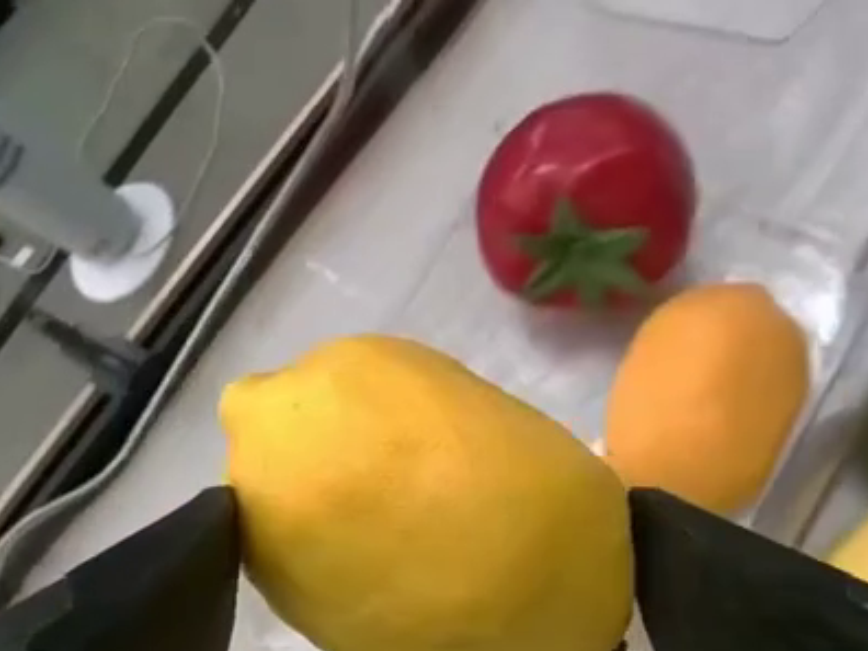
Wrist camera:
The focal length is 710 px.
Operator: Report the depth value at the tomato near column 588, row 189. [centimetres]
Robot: The camera is 20.3 centimetres from the tomato near column 588, row 189.
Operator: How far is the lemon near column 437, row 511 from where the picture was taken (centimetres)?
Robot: Roughly 9.1 centimetres.
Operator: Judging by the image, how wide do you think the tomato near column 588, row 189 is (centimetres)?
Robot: Probably around 6.4 centimetres.
